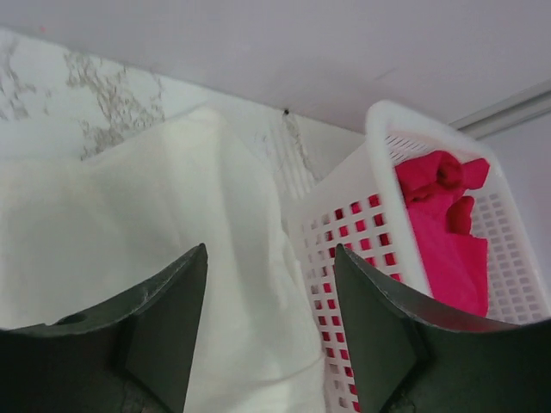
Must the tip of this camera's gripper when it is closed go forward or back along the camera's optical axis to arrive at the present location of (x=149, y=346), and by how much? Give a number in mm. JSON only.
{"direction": "back", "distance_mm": 68}

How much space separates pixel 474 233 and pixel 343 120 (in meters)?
0.225

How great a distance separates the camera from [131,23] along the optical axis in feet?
0.570

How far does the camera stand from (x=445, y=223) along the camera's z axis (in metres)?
0.385

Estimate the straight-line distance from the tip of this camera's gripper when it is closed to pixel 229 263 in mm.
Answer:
68

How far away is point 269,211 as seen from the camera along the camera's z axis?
0.821ft

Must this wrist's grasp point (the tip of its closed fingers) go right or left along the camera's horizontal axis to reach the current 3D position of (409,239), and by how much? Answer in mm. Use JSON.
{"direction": "right", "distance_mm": 64}

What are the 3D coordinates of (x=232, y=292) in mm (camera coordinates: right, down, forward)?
(-26, 52, 205)

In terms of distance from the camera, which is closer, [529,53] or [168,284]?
[168,284]

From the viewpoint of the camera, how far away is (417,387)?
66 millimetres

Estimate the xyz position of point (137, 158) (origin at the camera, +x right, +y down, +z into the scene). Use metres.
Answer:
(-0.076, -0.027, 0.187)

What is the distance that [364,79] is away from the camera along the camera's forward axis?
27.9 cm

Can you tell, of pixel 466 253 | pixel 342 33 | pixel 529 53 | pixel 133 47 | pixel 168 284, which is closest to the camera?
pixel 168 284

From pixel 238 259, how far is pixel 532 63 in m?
0.328

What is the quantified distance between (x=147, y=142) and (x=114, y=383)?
0.155 m

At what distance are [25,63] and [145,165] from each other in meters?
0.072

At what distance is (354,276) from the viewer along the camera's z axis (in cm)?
11.4

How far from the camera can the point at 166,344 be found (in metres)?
0.093

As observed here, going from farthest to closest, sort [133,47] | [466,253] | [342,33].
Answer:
[466,253] → [342,33] → [133,47]

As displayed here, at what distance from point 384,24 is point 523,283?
1.131ft

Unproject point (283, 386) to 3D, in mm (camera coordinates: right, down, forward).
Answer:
(6, 110, 205)

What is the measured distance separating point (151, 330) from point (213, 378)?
0.115 meters

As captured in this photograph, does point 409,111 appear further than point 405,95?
No

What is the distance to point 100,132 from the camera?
0.582 ft

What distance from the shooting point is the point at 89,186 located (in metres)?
0.165

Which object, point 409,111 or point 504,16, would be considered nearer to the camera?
point 409,111

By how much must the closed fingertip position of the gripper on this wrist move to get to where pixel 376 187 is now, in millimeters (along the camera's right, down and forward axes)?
(56, -31, 27)
